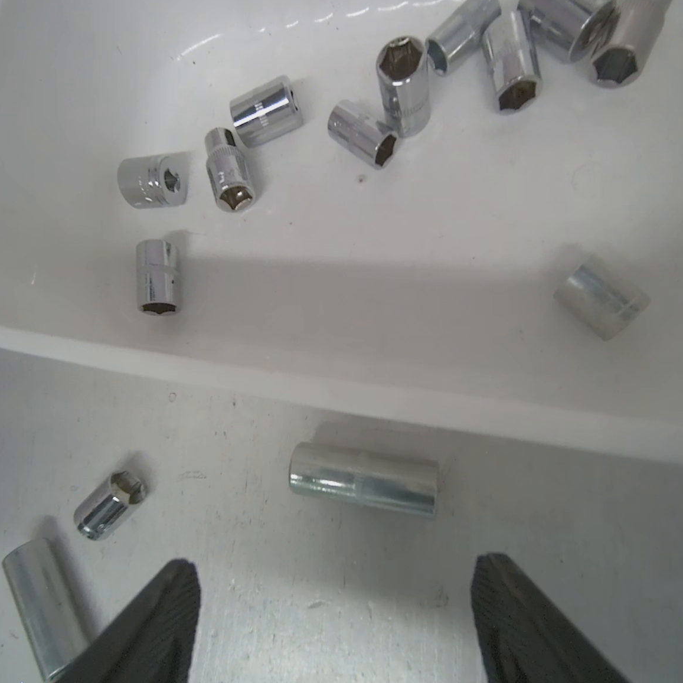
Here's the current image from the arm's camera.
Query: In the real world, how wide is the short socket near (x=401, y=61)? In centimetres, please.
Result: 1.7 centimetres
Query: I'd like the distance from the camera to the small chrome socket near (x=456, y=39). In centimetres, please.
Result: 14.3 centimetres
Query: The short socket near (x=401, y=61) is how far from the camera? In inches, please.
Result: 5.4 inches
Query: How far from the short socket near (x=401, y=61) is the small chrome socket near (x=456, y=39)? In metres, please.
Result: 0.026 metres
